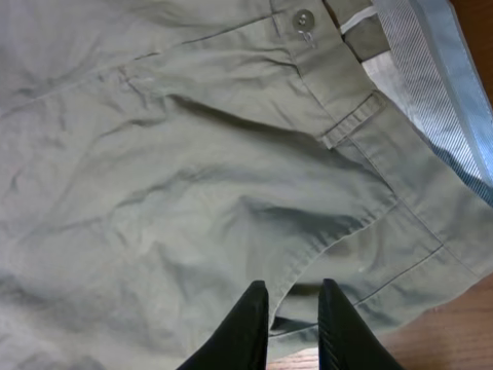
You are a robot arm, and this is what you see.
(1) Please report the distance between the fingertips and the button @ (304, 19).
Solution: Estimated at 20.0 centimetres.
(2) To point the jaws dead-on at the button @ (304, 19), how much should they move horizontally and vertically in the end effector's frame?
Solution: Shift 0.6 centimetres right and 7.9 centimetres up.
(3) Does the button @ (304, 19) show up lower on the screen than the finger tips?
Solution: No.
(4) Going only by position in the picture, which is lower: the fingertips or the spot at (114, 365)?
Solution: In the picture, the spot at (114, 365) appears lower than the fingertips.
